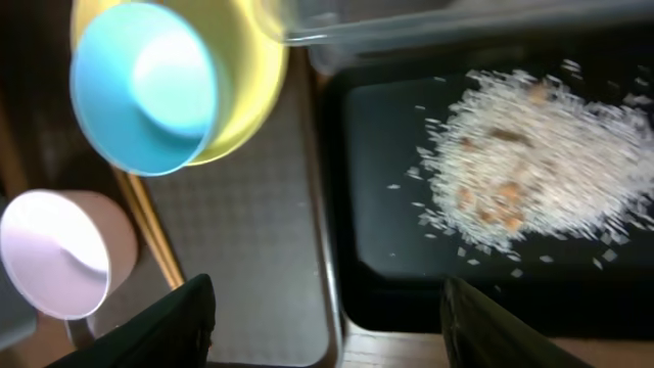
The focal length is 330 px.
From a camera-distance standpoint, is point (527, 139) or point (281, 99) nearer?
point (527, 139)

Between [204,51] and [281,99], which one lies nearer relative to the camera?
[204,51]

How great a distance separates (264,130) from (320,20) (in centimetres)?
9.4

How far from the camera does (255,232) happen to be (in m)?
0.294

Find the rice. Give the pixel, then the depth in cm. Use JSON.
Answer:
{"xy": [521, 163], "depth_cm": 22.8}

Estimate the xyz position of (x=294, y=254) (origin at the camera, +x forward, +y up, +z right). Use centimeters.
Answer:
(29.0, -6.2, -2.5)

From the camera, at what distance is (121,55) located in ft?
0.865

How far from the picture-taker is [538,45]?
0.214 metres

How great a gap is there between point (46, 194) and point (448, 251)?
0.333 metres

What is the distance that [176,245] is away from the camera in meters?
0.317

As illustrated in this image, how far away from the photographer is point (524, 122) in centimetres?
22.5

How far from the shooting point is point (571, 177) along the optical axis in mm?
226

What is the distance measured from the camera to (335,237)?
27.5 centimetres

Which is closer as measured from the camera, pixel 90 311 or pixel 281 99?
pixel 281 99

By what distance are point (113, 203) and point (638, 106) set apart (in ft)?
1.389

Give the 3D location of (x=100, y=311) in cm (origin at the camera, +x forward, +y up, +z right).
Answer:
(35.6, -13.9, -24.2)

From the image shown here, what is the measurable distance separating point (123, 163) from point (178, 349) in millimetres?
221

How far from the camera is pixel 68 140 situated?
319 millimetres
